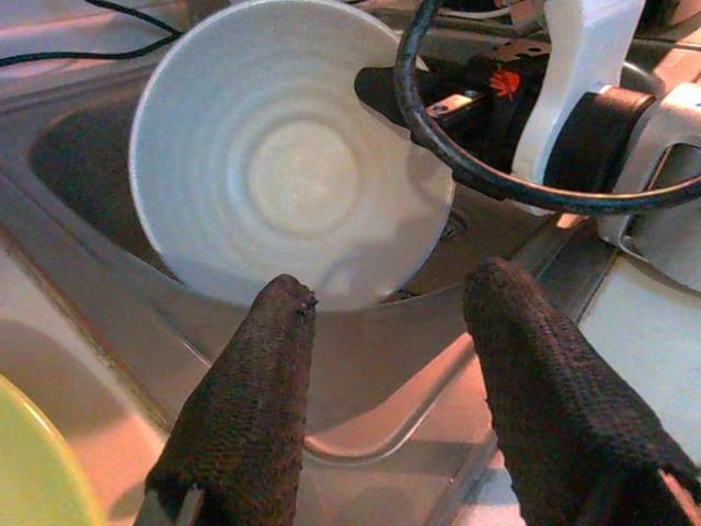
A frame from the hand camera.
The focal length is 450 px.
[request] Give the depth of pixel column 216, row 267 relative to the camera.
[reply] 253 mm from the camera.
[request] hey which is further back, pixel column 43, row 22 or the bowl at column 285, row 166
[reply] Pixel column 43, row 22, it's more distant.
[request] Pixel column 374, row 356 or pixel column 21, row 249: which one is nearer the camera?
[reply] Pretty sure it's pixel column 374, row 356.
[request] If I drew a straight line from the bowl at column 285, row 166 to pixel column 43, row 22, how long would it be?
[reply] I'd say 314 mm.
